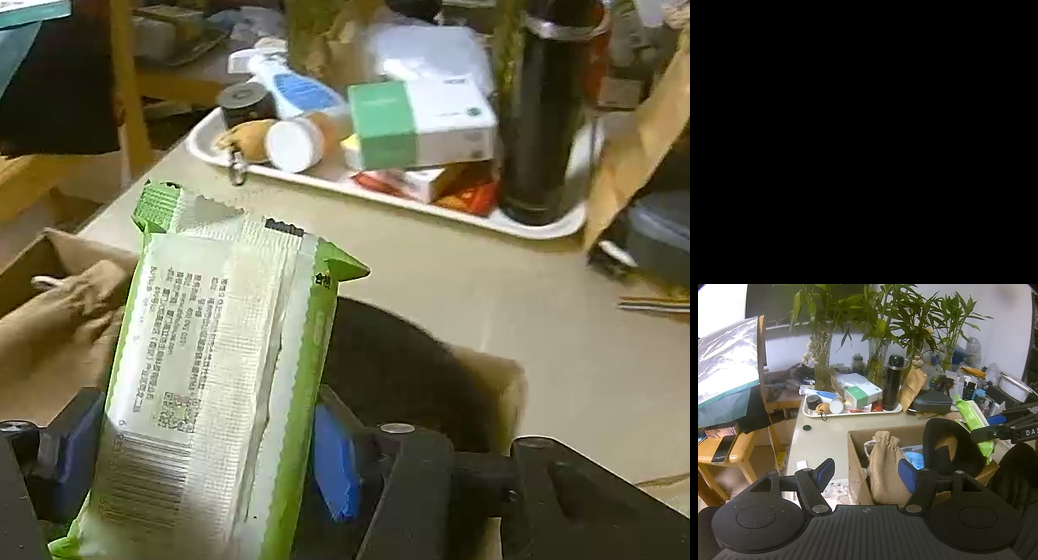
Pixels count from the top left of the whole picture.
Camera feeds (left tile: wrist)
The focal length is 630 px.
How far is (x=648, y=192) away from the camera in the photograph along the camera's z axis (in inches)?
20.16

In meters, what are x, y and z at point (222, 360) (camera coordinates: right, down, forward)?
(-0.025, 0.017, 0.129)

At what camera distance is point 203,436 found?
0.408ft

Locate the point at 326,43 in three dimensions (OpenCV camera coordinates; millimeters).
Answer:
(-14, -260, 679)

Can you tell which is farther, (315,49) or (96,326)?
(315,49)

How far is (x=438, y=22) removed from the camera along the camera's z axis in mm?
972

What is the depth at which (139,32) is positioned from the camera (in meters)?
1.04

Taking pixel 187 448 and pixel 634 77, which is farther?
pixel 634 77

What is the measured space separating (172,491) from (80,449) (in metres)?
0.03

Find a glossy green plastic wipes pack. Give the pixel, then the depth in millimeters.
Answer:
[216, 389], 127 millimeters

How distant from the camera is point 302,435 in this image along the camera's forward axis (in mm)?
130

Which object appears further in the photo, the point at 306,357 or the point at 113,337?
the point at 113,337

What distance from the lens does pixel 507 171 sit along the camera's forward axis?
0.59 m

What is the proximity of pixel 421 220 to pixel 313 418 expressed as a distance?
0.49 m

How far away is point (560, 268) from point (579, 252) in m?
0.04

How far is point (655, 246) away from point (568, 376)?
0.14m

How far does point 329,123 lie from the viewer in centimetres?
64.2

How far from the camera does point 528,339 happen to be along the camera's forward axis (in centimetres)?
50.2
